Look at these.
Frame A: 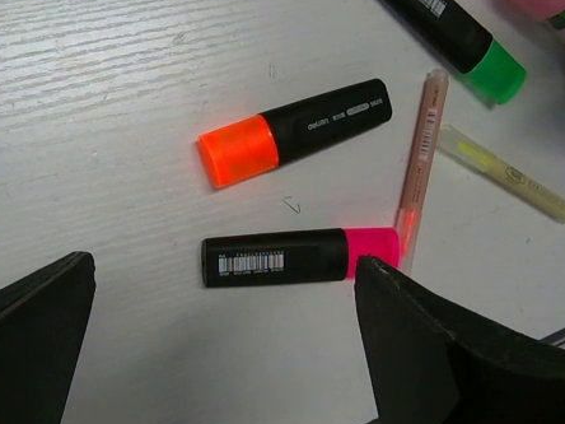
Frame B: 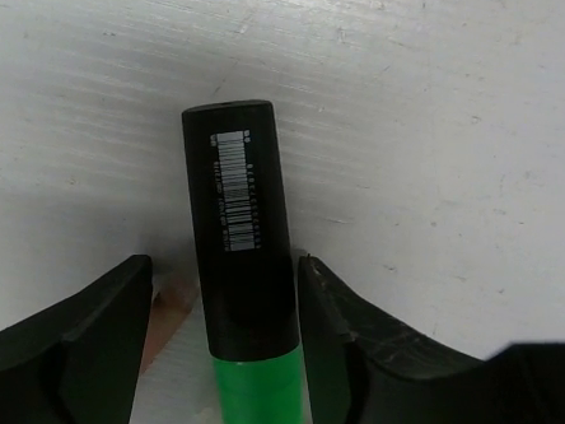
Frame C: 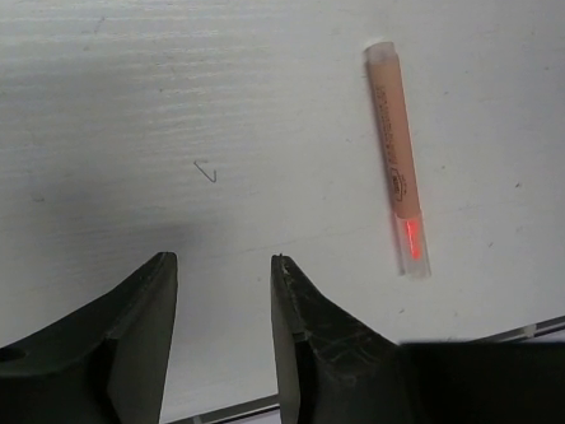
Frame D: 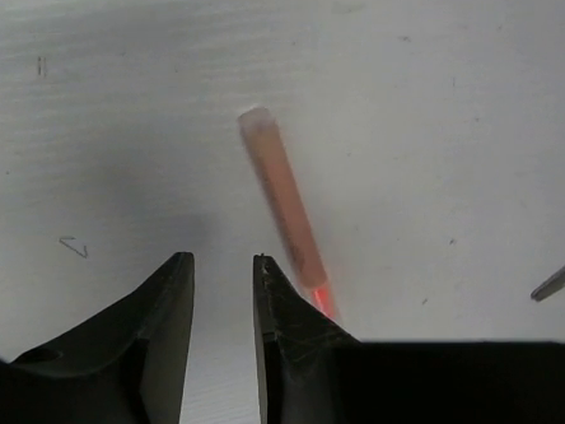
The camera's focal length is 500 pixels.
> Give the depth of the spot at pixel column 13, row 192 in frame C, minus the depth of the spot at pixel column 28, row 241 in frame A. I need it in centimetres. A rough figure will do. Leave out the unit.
-3
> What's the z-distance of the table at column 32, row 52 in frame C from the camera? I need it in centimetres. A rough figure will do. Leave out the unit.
16
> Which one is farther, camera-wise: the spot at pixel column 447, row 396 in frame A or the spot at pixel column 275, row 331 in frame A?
spot at pixel column 275, row 331 in frame A
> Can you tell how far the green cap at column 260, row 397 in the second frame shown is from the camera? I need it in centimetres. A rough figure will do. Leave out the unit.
13
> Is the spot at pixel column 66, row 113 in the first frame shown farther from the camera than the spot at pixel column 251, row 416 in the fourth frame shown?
no
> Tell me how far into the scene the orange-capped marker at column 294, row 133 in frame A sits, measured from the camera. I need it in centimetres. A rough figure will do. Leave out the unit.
24
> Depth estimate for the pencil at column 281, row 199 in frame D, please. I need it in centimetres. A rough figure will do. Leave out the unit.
19
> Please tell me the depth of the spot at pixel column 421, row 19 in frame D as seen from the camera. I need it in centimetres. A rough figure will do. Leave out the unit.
18
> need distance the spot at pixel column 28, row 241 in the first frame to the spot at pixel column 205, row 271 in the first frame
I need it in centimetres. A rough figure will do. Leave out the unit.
8
